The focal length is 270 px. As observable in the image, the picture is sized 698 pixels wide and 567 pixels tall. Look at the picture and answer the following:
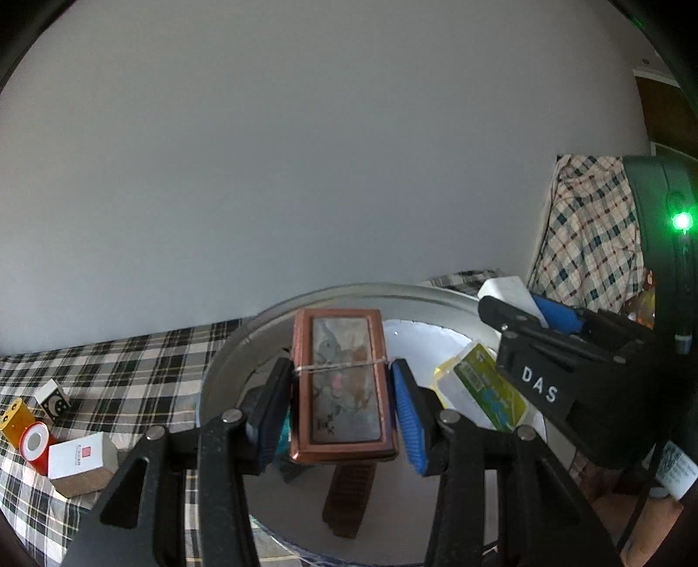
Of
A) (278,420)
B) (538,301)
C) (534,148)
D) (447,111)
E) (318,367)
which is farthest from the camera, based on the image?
(534,148)

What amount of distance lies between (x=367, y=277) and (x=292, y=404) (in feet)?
1.029

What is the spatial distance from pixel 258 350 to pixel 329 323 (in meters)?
0.137

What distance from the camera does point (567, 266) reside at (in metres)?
0.452

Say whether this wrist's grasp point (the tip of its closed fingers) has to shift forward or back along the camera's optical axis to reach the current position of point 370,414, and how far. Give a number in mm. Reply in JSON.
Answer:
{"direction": "back", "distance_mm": 32}

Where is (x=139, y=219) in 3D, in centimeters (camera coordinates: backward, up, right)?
(-25.4, 9.9, -25.4)

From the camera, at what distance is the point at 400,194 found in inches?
14.10

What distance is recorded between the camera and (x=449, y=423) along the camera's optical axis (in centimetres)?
7.3

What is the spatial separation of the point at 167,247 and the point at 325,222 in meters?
0.211

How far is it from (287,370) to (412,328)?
21.4cm

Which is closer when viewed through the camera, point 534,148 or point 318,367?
point 318,367

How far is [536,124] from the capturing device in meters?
0.371

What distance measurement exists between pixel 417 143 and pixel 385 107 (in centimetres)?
7.2

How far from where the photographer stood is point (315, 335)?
119mm

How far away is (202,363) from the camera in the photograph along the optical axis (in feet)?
0.864

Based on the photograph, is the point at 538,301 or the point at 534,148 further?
the point at 534,148

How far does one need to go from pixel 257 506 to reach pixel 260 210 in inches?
12.01

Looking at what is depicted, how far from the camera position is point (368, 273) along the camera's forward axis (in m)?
0.397

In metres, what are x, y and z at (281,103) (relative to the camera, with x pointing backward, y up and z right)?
(-0.255, 0.237, -0.072)

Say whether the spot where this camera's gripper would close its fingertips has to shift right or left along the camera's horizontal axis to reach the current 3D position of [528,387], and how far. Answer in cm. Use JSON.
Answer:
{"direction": "right", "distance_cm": 7.2}

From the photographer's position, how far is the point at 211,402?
0.493 ft

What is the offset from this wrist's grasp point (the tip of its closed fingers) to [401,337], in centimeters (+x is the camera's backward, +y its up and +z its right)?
(-15.6, -0.8, 6.7)

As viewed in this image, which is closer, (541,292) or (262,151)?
(262,151)

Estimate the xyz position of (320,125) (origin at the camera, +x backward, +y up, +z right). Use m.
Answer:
(-0.283, 0.216, -0.026)

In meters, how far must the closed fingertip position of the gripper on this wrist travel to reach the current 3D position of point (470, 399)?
0.095

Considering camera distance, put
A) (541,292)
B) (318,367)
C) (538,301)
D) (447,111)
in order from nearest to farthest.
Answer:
1. (318,367)
2. (538,301)
3. (447,111)
4. (541,292)

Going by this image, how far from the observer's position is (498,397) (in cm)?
15.6
